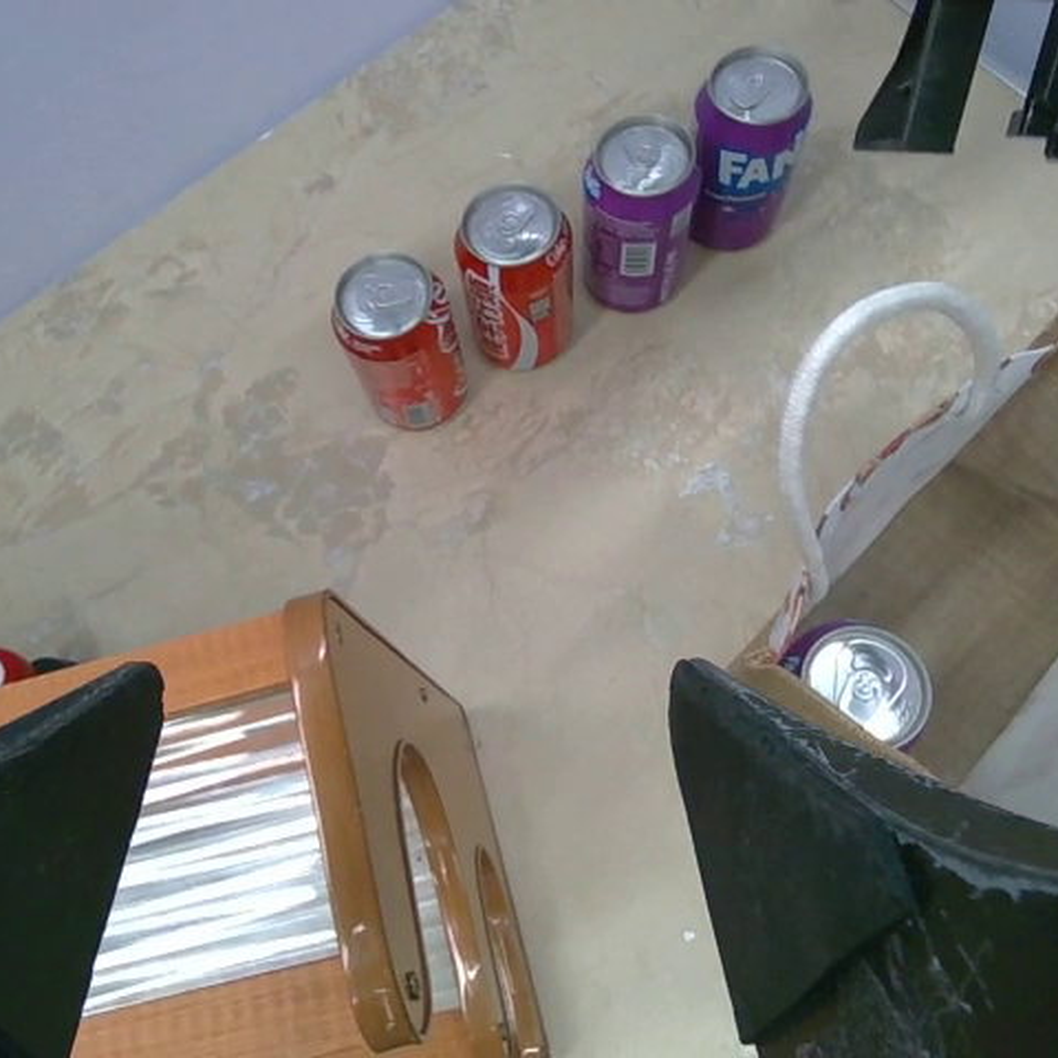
[request] What distance separates the purple soda can at [754, 100] from the camera in millimeters? Answer in a sentence.
[reply] It's roughly 463 millimeters from the lens.
[request] In this picture, how far from the camera is the bag in millimeters? Answer in a sentence.
[reply] I'd estimate 488 millimeters.
[request] How much jaw opening does the purple soda can at [754, 100] require in millimeters? Answer in a sentence.
[reply] My estimate is 54 millimeters.
[request] how long the purple soda can at [754, 100] in real life
(in millimeters) Tell me briefly.
[reply] About 116 millimeters, I think.
